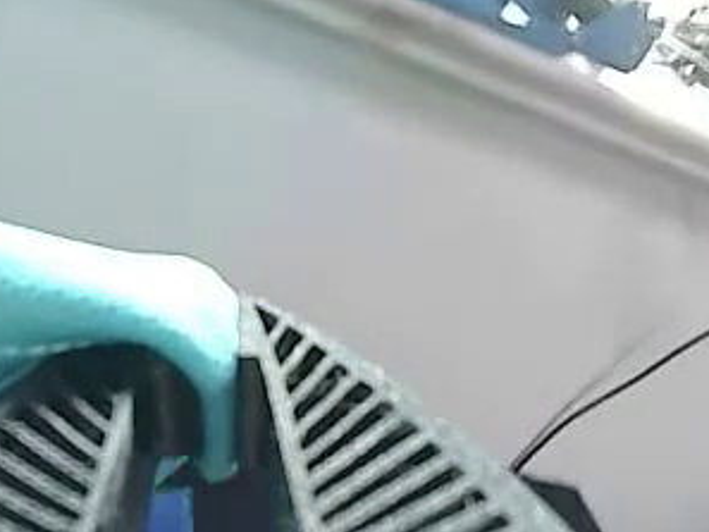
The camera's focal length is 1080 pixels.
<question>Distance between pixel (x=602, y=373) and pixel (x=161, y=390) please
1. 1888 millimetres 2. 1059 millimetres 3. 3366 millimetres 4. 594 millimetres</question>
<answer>4.</answer>
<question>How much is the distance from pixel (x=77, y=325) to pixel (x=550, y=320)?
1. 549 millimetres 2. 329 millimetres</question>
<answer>1.</answer>
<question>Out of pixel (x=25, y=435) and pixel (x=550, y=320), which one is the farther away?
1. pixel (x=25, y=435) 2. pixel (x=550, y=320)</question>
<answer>2.</answer>
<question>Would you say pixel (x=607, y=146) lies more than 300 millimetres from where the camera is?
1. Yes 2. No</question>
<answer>1.</answer>
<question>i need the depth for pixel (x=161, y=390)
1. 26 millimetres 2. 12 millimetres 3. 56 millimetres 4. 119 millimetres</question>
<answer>4.</answer>
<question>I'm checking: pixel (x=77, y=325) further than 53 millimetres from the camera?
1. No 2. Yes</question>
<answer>2.</answer>
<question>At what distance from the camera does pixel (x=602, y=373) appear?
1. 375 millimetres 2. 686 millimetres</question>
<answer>2.</answer>
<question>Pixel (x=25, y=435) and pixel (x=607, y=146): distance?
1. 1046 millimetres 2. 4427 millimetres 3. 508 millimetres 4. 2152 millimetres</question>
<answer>3.</answer>
